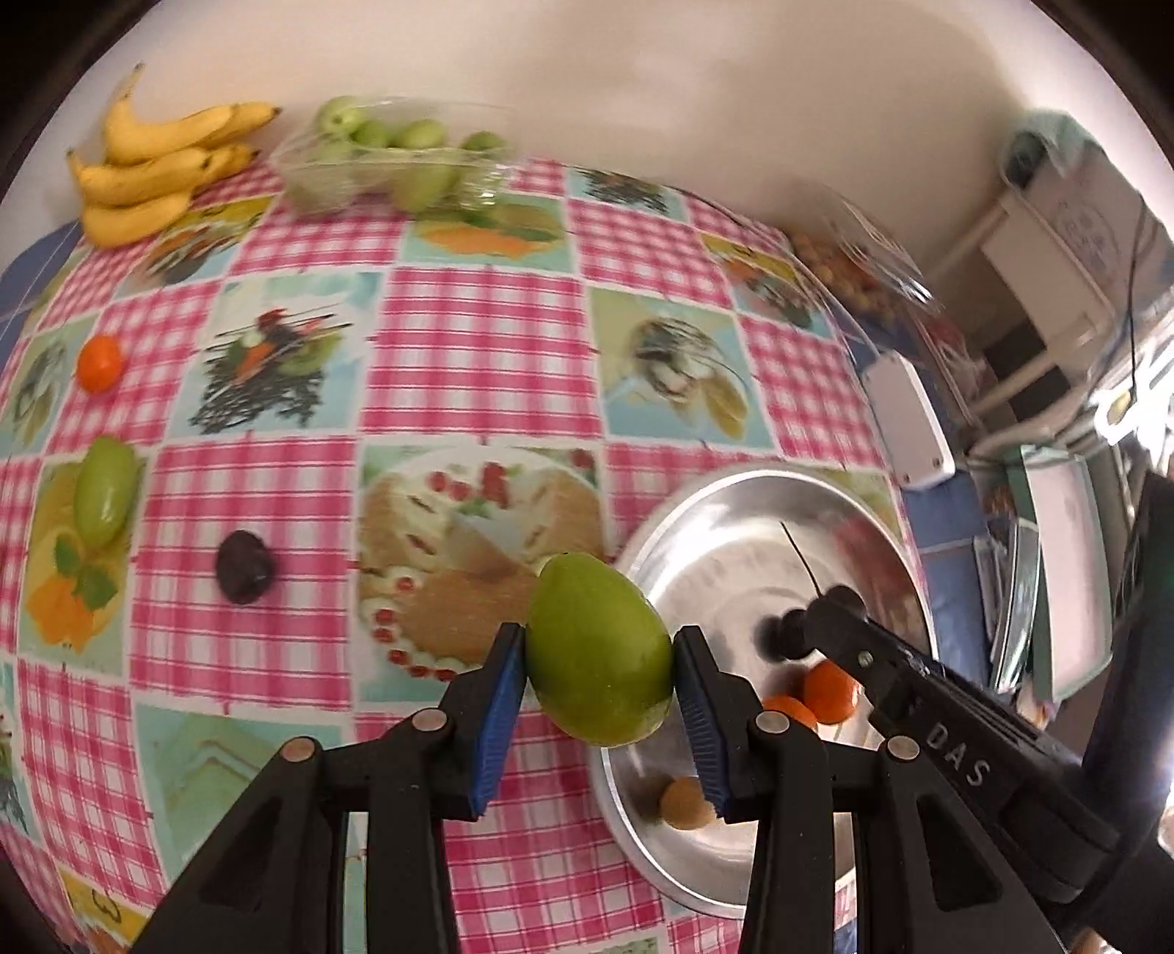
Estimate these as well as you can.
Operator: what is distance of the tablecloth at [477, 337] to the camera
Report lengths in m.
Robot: 0.230m
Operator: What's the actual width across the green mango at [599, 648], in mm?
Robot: 37mm
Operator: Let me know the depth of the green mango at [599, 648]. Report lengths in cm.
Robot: 10.4cm
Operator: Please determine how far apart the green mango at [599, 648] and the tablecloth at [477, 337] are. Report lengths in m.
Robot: 0.193m
